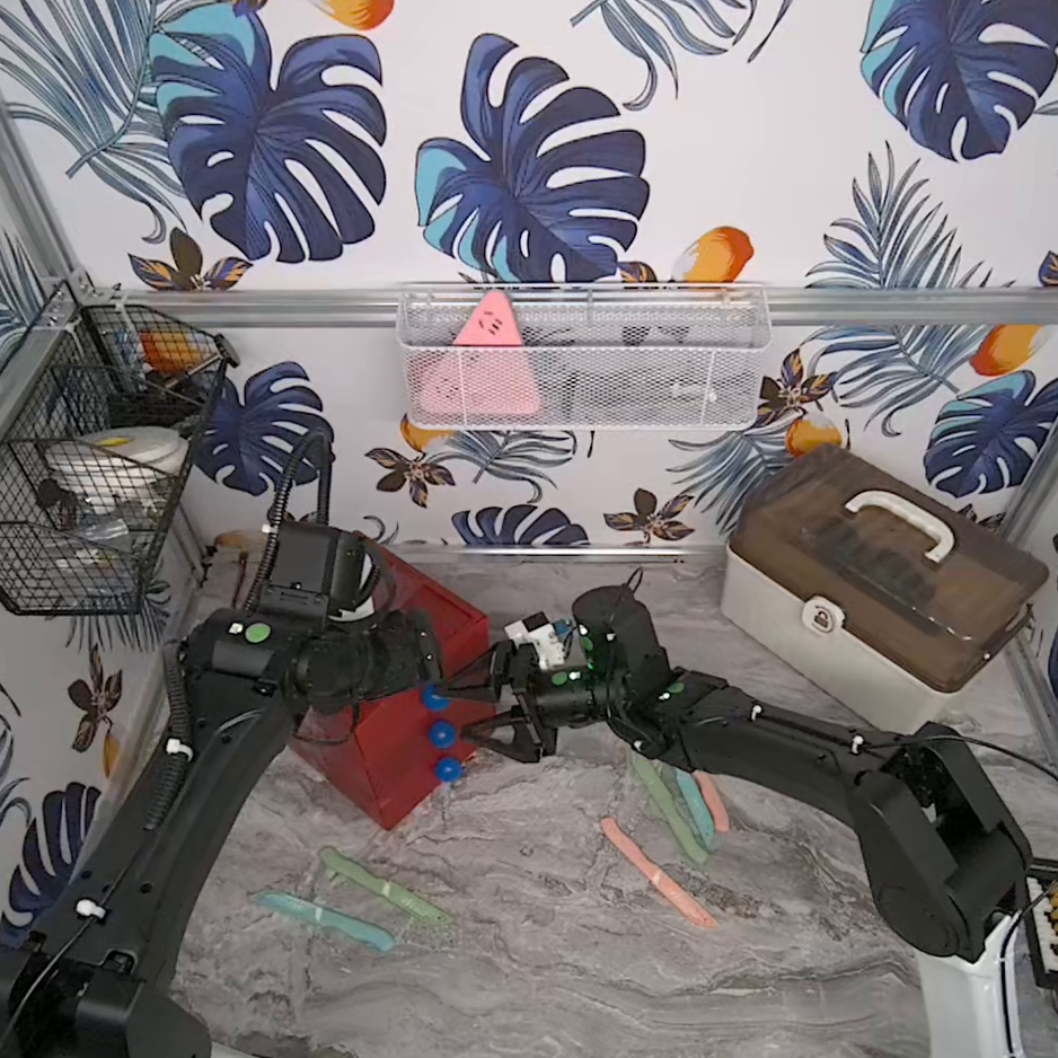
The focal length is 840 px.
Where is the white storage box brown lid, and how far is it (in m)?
(838, 552), 0.946 m
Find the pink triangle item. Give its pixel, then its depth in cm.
(486, 381), 89.4 cm
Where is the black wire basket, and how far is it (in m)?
(63, 493), 0.838 m
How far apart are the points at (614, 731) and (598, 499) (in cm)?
55.8
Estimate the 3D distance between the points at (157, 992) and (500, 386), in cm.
66.4
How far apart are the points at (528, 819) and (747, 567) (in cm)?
41.0
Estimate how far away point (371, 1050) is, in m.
0.818
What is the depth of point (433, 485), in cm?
119.9
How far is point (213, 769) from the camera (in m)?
0.485
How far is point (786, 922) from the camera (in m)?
0.898
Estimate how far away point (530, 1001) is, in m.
0.848
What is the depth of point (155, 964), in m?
0.435
